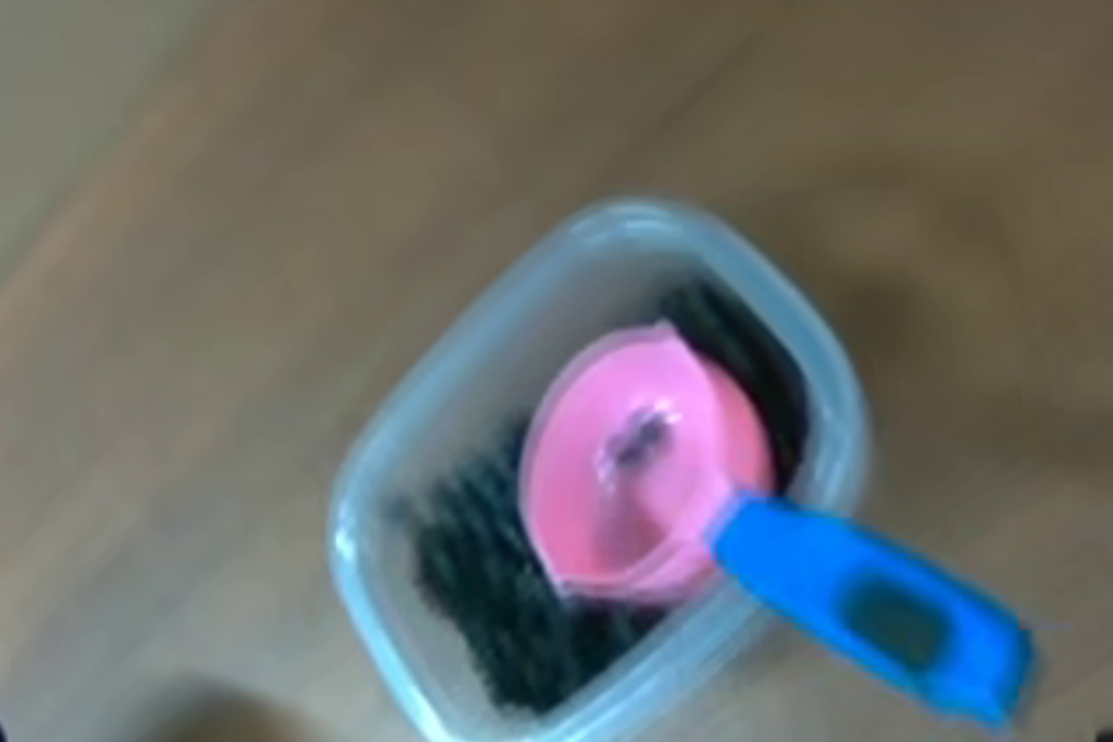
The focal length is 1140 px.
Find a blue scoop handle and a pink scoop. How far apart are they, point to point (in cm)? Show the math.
Blue scoop handle: pixel (838, 579), depth ≈ 25.6 cm
Pink scoop: pixel (645, 453), depth ≈ 35.2 cm
Gap across the image ≈ 4.2 cm
Depth gap = 35.2 - 25.6 = 9.6 cm
Straight-line distance = √(gap across the image² + depth gap²) = √(4.2² + 9.6²) = 10.5 cm
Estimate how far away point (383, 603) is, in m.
0.345
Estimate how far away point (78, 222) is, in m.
0.578
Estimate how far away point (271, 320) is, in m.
0.493
